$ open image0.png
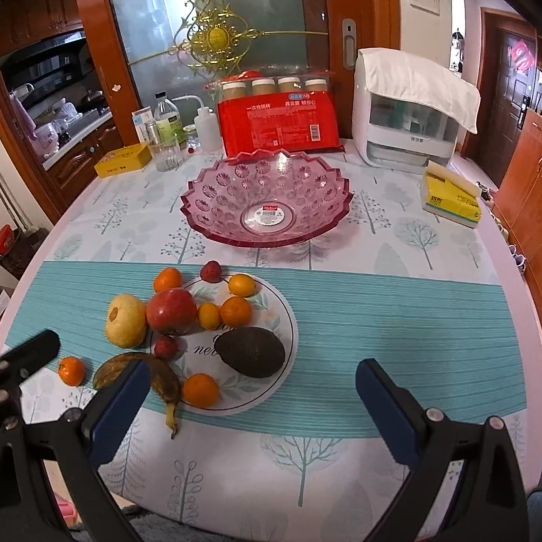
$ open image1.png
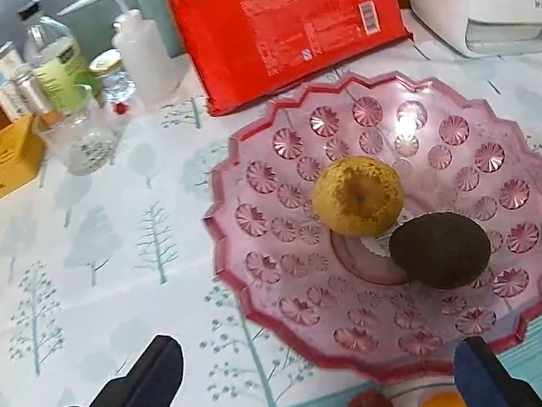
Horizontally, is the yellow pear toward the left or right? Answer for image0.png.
left
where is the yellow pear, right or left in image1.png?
right
